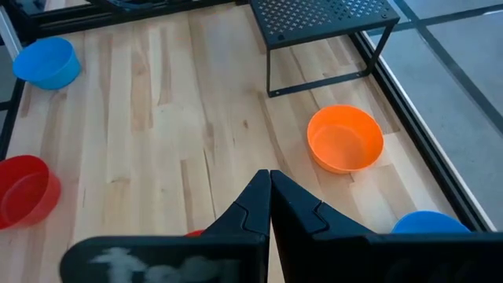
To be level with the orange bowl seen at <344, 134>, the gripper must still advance 33 cm.
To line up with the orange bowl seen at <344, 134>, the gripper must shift right.
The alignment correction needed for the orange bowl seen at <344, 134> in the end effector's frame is 16 cm right and 9 cm down.
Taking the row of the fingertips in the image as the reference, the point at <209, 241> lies below it.
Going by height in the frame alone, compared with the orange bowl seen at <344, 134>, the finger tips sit lower.
